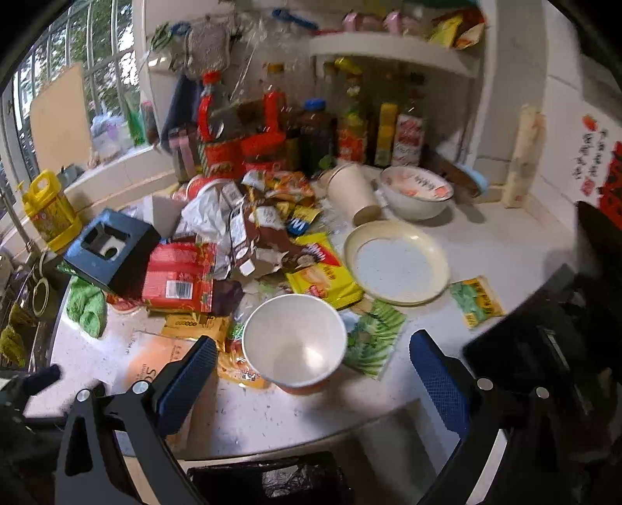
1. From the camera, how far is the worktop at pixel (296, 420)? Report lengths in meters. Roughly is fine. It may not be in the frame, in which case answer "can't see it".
0.19 m
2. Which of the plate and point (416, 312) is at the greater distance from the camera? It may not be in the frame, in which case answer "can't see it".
the plate
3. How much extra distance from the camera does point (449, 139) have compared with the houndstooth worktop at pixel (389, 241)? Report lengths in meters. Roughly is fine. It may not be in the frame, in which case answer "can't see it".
can't see it
